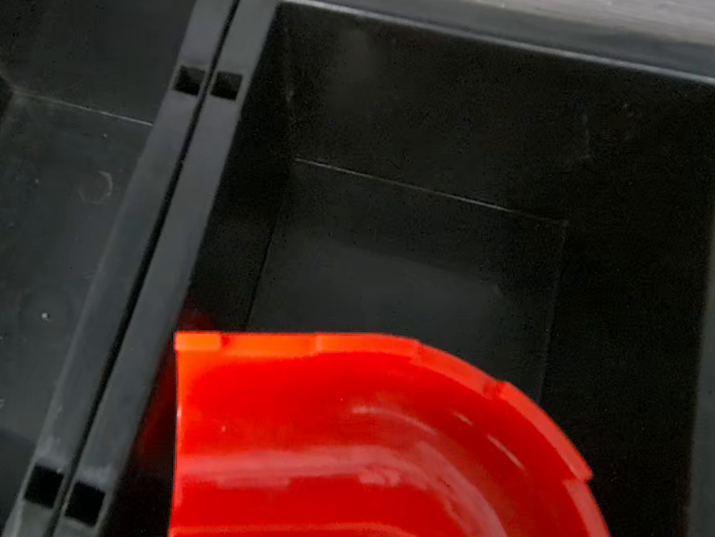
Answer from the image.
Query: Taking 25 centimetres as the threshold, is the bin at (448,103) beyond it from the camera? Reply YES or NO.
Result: NO
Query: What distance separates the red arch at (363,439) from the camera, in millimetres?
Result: 100 millimetres
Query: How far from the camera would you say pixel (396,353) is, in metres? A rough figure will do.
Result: 0.10 metres
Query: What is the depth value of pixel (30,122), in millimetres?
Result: 204 millimetres
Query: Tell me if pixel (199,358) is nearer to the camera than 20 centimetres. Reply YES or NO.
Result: YES
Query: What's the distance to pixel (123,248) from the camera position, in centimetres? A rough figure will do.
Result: 11 centimetres
